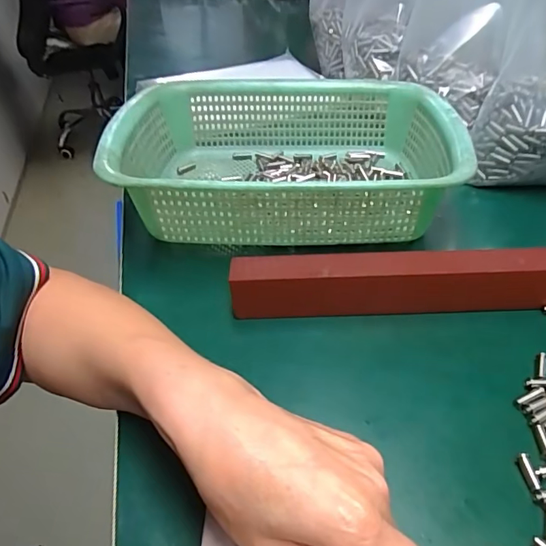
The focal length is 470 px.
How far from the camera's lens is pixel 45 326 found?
28.9 cm

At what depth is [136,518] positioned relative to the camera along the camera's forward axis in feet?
0.779

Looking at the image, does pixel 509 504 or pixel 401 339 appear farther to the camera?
pixel 401 339

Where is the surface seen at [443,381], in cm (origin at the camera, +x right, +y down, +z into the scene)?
(11.1, 7.0, 28.8)

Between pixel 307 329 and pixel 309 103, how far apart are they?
28.5 cm

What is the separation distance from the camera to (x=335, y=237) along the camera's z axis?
39.0cm

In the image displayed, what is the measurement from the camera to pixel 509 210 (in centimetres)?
48.2

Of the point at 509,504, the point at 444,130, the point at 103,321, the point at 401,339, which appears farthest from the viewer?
the point at 444,130

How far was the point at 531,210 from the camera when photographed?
47.2 cm

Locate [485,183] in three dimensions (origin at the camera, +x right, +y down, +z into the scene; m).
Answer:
(0.220, -0.091, 0.471)

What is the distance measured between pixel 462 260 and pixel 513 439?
0.125 m

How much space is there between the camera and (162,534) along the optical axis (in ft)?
0.751

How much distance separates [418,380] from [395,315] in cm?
6.1

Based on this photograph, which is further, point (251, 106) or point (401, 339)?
point (251, 106)

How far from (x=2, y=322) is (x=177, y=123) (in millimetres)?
310

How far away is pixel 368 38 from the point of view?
619mm

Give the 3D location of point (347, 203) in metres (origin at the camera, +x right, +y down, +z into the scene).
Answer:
(0.058, -0.052, 0.357)

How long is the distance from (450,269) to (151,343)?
20.2 centimetres

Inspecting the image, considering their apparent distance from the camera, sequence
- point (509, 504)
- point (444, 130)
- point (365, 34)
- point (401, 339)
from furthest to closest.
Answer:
point (365, 34) → point (444, 130) → point (401, 339) → point (509, 504)

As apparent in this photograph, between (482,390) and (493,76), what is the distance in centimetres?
37.7

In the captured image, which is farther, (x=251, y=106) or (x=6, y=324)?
(x=251, y=106)

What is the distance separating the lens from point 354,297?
1.084 feet

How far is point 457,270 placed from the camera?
0.314 m
